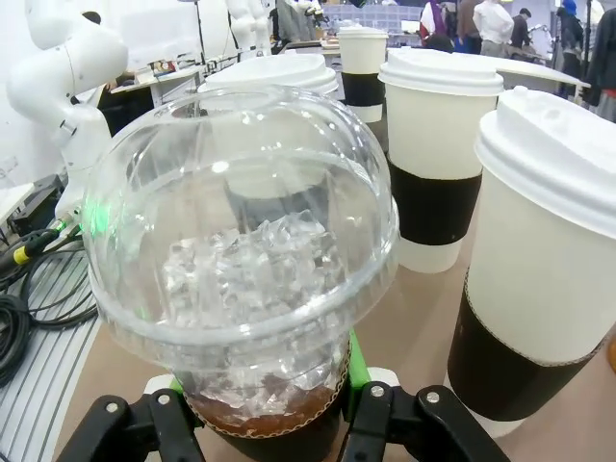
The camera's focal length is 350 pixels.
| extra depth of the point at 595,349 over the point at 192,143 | 0.023 metres |
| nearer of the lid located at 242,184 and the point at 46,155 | The lid located at 242,184 |
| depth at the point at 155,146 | 0.080 metres |
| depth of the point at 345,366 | 0.105 metres |
